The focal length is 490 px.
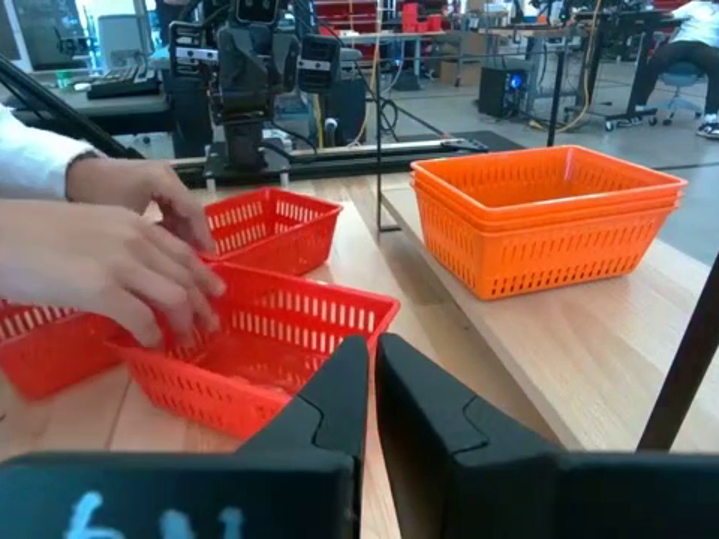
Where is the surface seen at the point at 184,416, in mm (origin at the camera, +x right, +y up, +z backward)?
(-113, -96, -304)

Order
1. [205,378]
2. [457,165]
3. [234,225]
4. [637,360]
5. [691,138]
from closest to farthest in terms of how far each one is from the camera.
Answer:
[205,378], [637,360], [457,165], [234,225], [691,138]

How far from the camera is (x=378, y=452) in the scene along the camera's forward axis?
0.283 m

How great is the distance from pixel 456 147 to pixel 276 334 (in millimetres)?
659

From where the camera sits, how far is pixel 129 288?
0.259 metres

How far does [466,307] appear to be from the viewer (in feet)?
1.196

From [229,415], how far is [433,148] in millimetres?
739

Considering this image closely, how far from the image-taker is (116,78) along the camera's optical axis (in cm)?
127.5

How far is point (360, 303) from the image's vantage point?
32.3 cm

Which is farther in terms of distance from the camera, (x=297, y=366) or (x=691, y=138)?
(x=691, y=138)

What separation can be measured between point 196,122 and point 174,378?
3.245 ft

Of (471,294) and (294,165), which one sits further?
(294,165)

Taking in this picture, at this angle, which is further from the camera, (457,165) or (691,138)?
(691,138)

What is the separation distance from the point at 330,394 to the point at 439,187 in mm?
304

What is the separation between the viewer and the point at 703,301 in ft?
0.583

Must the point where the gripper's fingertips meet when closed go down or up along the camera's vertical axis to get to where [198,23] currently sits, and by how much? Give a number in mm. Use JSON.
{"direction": "up", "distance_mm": 293}

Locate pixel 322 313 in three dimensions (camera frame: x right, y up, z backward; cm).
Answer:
(-2.7, -3.1, -34.0)

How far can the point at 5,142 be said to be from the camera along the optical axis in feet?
1.121

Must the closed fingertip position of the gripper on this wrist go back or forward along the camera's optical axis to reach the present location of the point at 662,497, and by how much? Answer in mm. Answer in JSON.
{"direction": "back", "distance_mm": 74}

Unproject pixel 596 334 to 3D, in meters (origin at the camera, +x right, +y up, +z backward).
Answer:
(0.162, -0.045, -0.343)

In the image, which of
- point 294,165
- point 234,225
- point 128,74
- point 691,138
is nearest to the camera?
point 234,225

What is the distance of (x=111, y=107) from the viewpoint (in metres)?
1.134

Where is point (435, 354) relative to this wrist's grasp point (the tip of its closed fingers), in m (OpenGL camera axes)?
(0.055, -0.047, -0.270)

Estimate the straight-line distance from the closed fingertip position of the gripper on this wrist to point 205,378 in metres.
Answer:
0.181

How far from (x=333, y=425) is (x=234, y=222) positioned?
0.468 metres

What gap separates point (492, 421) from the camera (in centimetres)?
6.7

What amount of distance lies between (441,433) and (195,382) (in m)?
0.237
